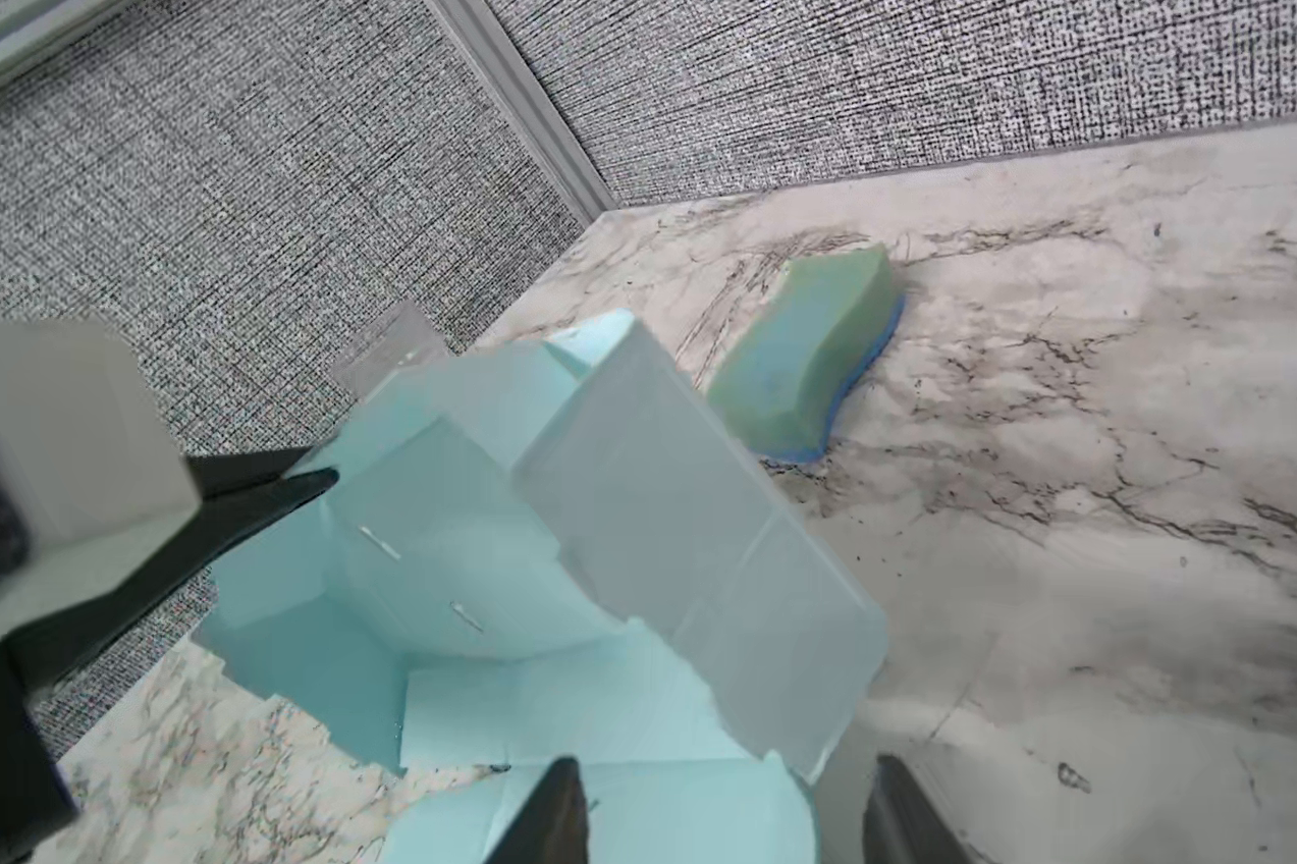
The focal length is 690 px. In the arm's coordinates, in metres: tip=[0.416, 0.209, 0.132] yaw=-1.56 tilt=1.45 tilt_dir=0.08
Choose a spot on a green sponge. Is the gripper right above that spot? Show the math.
Green sponge: pixel (821, 330)
Spot straight below the gripper: below the picture
Gap right in the picture ≈ 0.012 m
Gap up in the picture ≈ 0.234 m
Picture right, in the arm's axes = (cos(yaw), sin(yaw)) = (cos(-1.56), sin(-1.56)) = (0.011, -1.000)
Picture up, in the arm's axes = (-sin(yaw), cos(yaw)) = (1.000, 0.011)
Move = gap right · picture right + gap up · picture up = 0.012 · (0.011, -1.000) + 0.234 · (1.000, 0.011) = (0.234, -0.009) m
Target = tip + move = (0.416, 0.209) + (0.234, -0.009) = (0.650, 0.200) m
Length of the move = √(0.234² + (-0.009)²) = 0.234 m
Lined up (within 0.02 m)? 0.234 ≥ 0.02, so no
